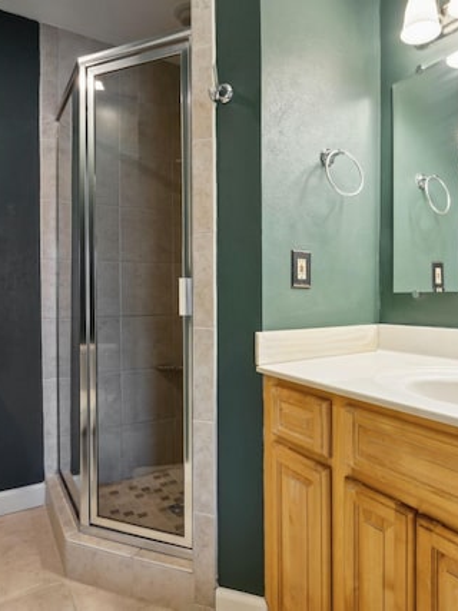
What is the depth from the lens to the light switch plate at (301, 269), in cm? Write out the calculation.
Edges: (301, 250), (301, 289)
Physical size parallel to the image plane ≈ 12.8 cm
Size in pixels = 289 − 250 = 39 px
Focal length ≈ 420 px
Distance from the camera = focal length × physical size ÷ size in pixels = 420 × 12.8 ÷ 39 = 137.8 cm
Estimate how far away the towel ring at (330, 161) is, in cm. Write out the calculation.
Edges: (342, 149), (342, 196)
Physical size parallel to the image plane ≈ 16.5 cm
Size in pixels = 196 − 149 = 47 px
Distance from the camera = focal length × physical size ÷ size in pixels = 420 × 16.5 ÷ 47 = 147.4 cm
